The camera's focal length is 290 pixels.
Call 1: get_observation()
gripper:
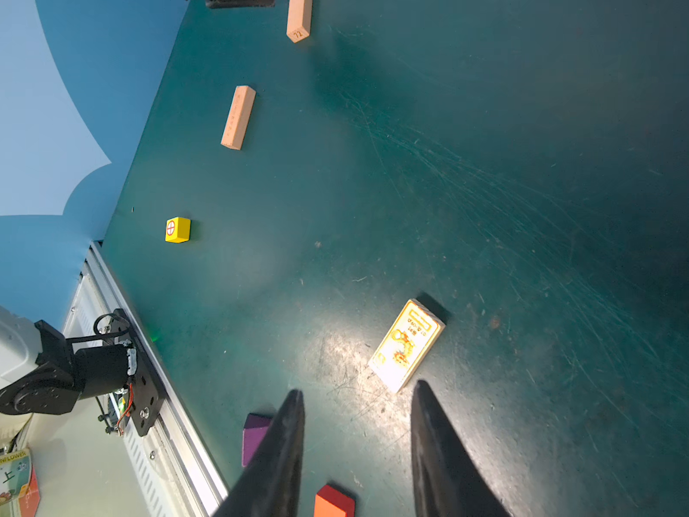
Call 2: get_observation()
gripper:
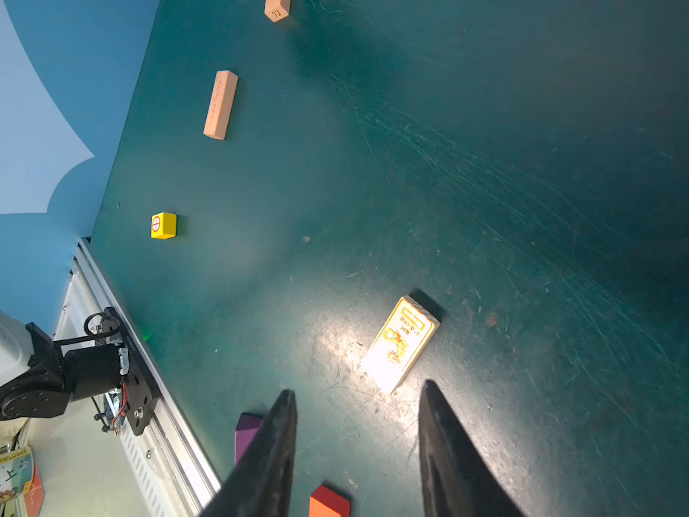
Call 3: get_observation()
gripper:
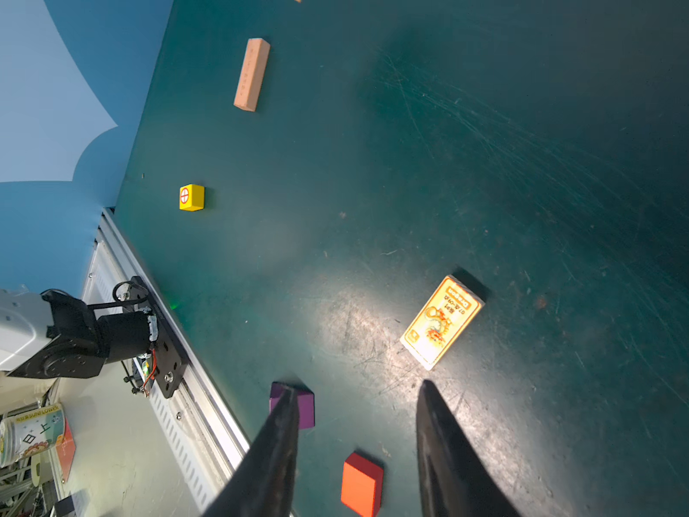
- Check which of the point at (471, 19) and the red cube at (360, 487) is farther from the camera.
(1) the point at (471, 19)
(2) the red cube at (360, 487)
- 2
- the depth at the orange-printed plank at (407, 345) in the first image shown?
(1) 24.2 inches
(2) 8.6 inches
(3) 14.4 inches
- 2
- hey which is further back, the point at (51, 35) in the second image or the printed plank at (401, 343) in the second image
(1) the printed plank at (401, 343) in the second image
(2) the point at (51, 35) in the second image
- 2
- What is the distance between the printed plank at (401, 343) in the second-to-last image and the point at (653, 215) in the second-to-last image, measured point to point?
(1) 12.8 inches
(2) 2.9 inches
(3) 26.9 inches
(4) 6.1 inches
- 4
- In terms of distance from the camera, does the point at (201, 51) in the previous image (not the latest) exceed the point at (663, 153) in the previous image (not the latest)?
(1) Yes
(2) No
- 1
